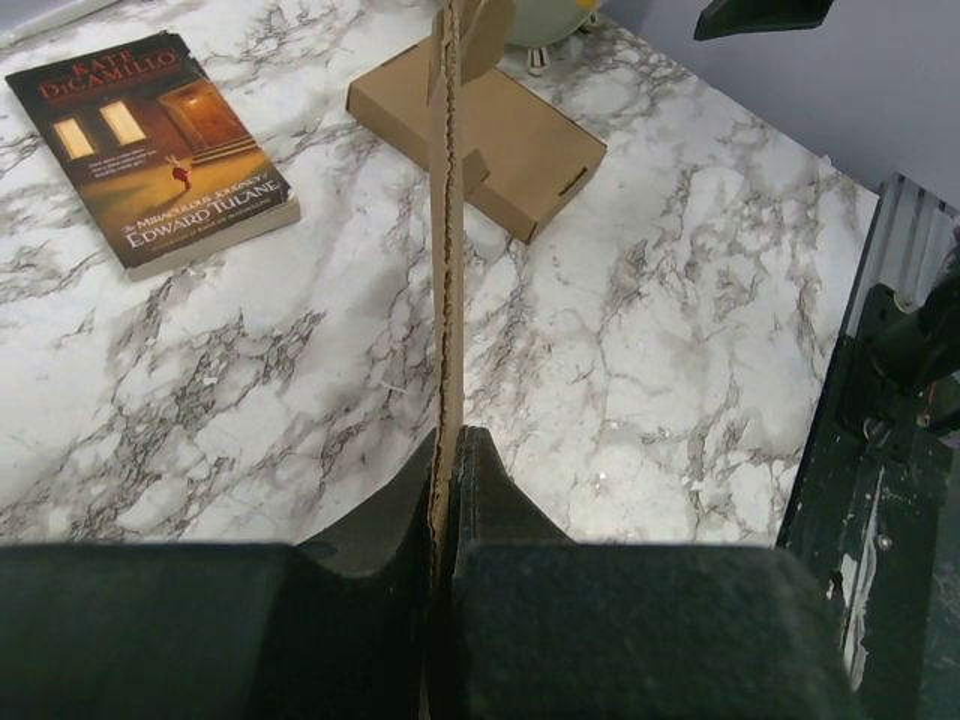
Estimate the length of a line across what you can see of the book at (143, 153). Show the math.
Actual span ≈ 13.0 cm
Opposite edges: (79, 194), (225, 102)
Apparent span = √((225 - 79)² + (194 - 102)²) = 173 px
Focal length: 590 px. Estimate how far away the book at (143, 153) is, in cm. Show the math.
Distance from the camera = focal length · actual span / apparent span = 590 · 13.0 / 173 = 44.3 cm
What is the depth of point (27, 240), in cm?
39.3
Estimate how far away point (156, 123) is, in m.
0.441
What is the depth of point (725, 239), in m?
0.587
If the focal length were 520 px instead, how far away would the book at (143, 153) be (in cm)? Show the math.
Distance from the camera = focal length · actual span / apparent span = 520 · 13.0 / 173 = 39.1 cm
